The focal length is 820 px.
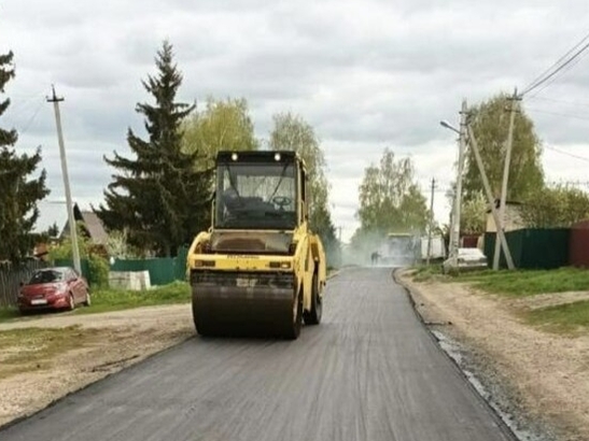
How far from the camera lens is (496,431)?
773 cm

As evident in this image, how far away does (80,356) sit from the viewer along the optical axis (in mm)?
13551

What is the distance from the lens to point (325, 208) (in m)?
79.4

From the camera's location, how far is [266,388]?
987cm

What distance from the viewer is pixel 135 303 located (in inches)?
1238

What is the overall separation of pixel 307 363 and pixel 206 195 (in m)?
35.2

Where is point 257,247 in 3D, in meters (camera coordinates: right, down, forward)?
(-0.67, 0.50, 14.94)

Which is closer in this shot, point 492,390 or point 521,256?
point 492,390

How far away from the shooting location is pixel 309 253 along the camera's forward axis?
16717 millimetres

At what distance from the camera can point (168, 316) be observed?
873 inches

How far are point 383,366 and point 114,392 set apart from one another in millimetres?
4080

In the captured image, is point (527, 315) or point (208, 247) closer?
point (208, 247)

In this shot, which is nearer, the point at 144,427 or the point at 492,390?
the point at 144,427

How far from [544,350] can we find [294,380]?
17.4ft

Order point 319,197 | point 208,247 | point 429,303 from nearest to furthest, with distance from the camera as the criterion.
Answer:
point 208,247, point 429,303, point 319,197

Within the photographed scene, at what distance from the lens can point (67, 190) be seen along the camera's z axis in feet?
110

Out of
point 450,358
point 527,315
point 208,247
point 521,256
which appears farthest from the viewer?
point 521,256

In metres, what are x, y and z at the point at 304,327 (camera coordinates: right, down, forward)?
(0.21, 2.30, 17.62)

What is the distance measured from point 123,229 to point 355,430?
40481 mm

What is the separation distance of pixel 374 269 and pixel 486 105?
61.2 ft

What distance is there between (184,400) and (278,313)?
18.0ft

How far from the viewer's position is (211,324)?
1497 cm

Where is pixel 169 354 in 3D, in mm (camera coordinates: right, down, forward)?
(-1972, 2117, 12981)
